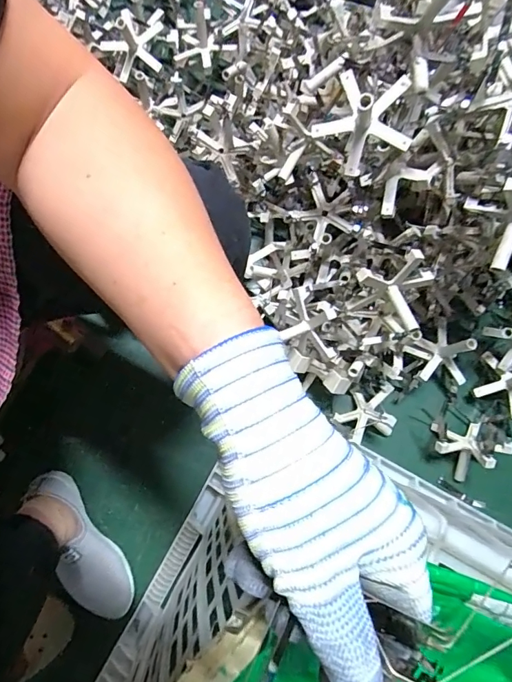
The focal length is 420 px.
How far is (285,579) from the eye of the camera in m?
0.154

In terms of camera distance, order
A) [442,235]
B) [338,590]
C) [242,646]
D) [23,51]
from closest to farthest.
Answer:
[338,590]
[23,51]
[242,646]
[442,235]

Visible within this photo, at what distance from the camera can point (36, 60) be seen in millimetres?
195

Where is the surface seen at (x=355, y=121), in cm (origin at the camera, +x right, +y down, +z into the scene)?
(10.6, -24.1, 48.6)

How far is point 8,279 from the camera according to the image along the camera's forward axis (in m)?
0.305

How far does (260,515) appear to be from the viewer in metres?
0.158

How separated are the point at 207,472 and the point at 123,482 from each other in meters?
0.137

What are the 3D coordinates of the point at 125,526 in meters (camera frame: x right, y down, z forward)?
(-0.210, 0.295, 0.638)

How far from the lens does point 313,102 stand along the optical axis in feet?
1.945

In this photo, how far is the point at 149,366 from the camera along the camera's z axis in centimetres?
70.7

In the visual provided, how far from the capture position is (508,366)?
68.0cm

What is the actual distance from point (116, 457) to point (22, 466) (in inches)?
5.83

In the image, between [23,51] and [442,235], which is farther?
[442,235]

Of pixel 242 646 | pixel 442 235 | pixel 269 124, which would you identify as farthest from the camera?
pixel 269 124

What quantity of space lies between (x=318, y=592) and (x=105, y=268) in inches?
6.52

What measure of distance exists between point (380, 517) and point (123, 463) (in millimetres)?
596

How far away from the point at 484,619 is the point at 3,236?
1.332 ft

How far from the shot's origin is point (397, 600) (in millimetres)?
165

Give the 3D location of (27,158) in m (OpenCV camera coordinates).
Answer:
(-0.116, -0.091, 0.206)

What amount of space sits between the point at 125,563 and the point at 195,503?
14.0 centimetres

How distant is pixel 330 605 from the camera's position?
0.496ft

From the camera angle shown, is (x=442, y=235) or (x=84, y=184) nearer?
(x=84, y=184)

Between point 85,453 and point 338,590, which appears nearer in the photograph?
point 338,590
